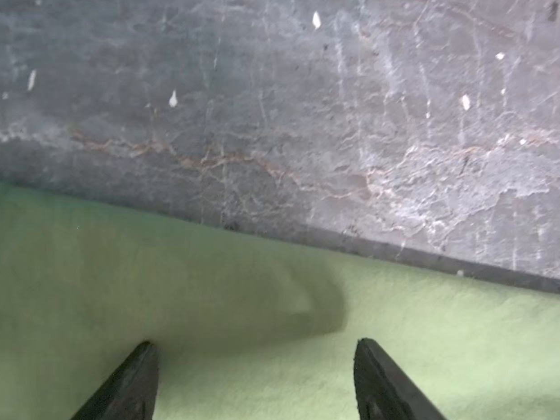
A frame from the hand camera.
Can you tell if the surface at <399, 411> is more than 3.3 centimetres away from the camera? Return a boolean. true
